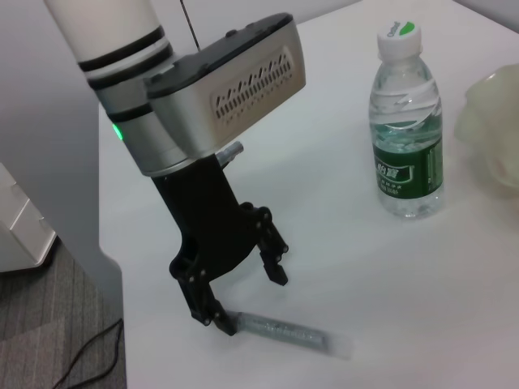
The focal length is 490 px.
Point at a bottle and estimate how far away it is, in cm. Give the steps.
Location: (404, 100)
Edges: (370, 120), (441, 119)
Size in the image = sqrt((441 - 370)**2 + (120 - 119)**2) = 71 px
Real size ~ 5.7 cm
Depth = focal length * real size / size in the image = 490 * 5.7 / 71 = 39.3 cm
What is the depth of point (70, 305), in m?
1.534
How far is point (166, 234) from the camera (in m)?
0.541
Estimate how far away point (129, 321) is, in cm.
46.3
